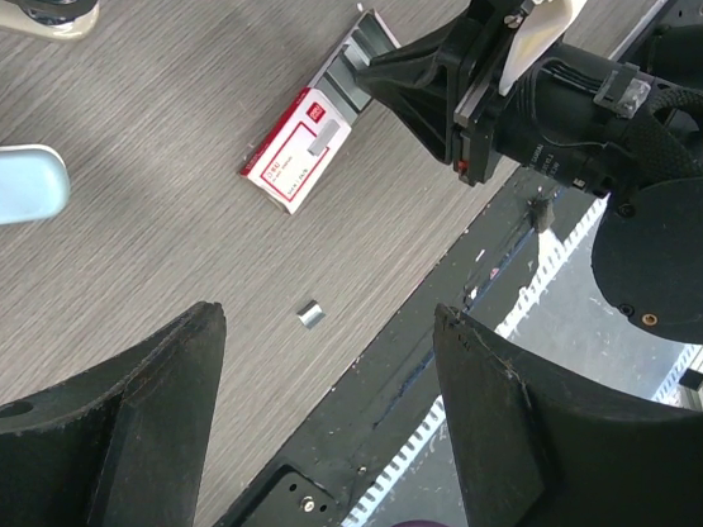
Prompt: What distance is the spot at <200, 469> from the camera at?
Response: Approximately 12 centimetres.

Prompt: which of the spot at <663, 166> and the spot at <208, 95> does the camera see from farther away
Response: That's the spot at <208, 95>.

Prompt: i need the depth for the spot at <351, 379>
Response: Roughly 38 centimetres.

